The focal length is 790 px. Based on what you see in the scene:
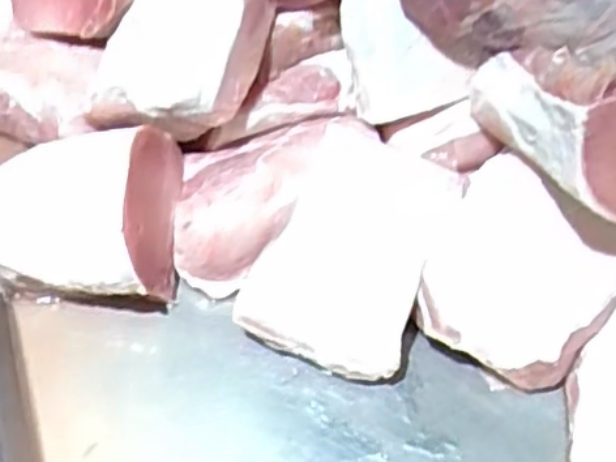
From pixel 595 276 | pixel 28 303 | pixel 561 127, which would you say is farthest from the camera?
pixel 28 303

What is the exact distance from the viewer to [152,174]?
23.11 inches

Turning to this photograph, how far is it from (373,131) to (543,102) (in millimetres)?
148

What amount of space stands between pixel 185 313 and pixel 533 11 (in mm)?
338

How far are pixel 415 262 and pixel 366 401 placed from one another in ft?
0.344

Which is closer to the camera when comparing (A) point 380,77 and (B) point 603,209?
(B) point 603,209

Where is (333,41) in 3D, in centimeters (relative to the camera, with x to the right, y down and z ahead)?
(2.1, -16.0, 66.8)

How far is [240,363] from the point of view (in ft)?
1.912

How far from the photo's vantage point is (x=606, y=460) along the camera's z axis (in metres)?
0.520

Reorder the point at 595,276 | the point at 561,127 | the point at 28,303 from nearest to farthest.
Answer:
the point at 561,127, the point at 595,276, the point at 28,303

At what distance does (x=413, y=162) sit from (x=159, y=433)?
0.888ft

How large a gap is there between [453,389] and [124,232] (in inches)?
10.20

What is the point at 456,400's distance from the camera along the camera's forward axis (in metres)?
0.569

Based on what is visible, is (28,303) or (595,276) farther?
(28,303)

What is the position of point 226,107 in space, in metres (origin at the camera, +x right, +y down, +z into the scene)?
(-0.062, -0.094, 0.607)

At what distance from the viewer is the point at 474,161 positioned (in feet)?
2.053

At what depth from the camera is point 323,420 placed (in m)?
0.558

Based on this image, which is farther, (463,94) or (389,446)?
(463,94)

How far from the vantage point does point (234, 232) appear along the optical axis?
0.600 meters

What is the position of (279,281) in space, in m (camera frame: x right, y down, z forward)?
(-0.020, 0.036, 0.570)

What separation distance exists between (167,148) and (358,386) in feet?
0.772

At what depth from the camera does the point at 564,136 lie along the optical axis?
0.498 m

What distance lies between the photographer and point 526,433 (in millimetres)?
554
